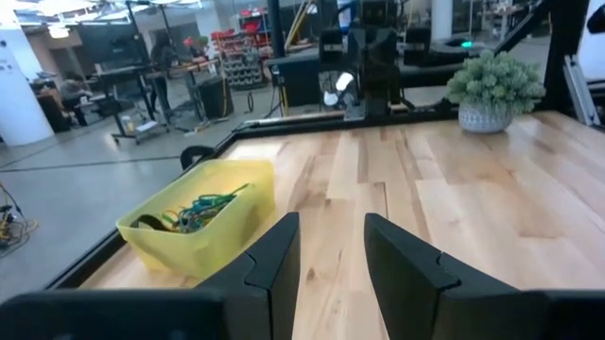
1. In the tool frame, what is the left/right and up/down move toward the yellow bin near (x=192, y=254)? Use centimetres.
Go 10.8 cm left and 10.2 cm down.
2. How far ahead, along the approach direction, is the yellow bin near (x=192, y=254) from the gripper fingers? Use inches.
That'd be 5.0 in.
